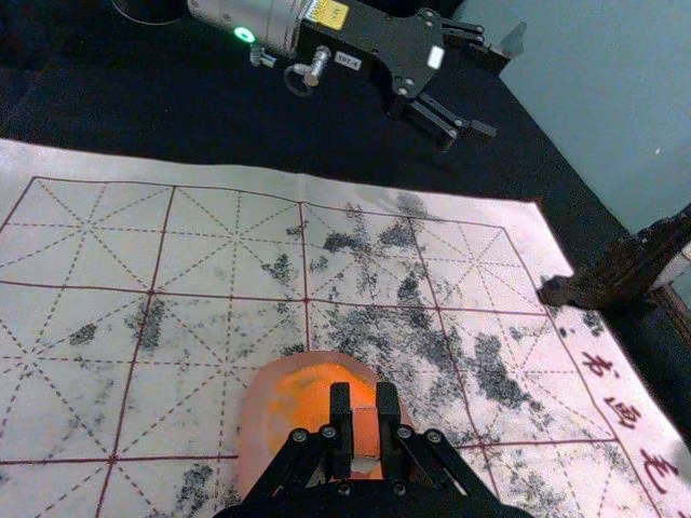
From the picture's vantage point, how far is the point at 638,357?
32.7 centimetres

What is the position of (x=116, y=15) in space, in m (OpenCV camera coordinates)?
(-0.273, -0.294, 0.507)

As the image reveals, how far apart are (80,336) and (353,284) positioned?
0.173m

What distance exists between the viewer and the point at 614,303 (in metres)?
0.345

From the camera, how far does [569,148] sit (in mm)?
535

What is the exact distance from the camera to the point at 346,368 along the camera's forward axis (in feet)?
0.805

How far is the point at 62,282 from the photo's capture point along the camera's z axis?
0.840ft

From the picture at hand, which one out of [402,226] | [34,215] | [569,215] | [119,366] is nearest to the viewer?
[119,366]

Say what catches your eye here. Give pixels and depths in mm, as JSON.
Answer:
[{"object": "block", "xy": [365, 434], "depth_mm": 151}, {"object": "dish", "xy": [256, 425], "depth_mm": 216}]

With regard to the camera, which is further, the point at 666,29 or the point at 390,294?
the point at 666,29

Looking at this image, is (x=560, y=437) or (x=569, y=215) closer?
(x=560, y=437)

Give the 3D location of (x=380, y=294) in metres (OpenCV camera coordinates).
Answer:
(0.027, 0.025, 0.310)

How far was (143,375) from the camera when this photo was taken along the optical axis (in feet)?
0.754

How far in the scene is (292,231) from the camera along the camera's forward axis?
33.0 centimetres

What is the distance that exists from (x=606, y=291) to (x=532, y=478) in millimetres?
169

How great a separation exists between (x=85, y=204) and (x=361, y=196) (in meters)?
0.216

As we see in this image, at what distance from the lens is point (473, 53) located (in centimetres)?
31.4

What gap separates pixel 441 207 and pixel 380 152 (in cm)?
9.0
